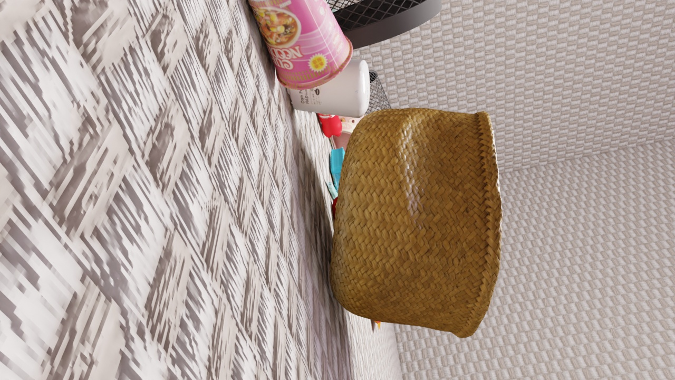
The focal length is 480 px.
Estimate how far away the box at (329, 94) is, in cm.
68.4
